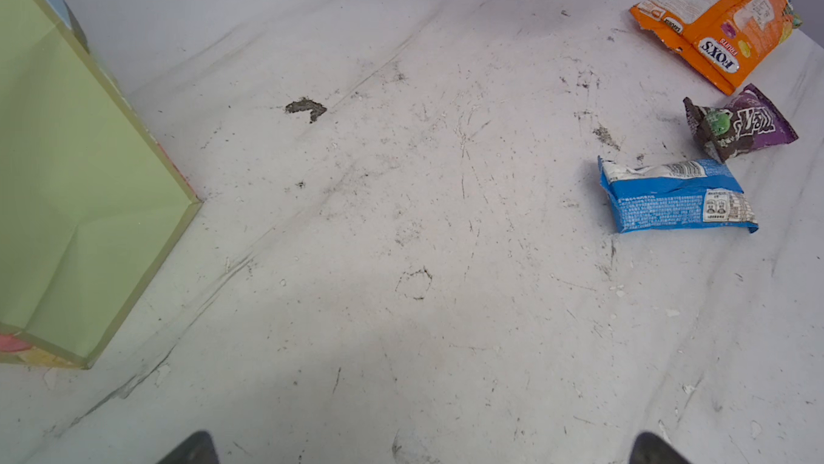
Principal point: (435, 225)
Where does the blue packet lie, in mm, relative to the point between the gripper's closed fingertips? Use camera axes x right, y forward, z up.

(184, 207, 69)

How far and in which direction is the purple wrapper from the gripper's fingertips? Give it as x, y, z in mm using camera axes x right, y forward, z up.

(260, 241, 127)

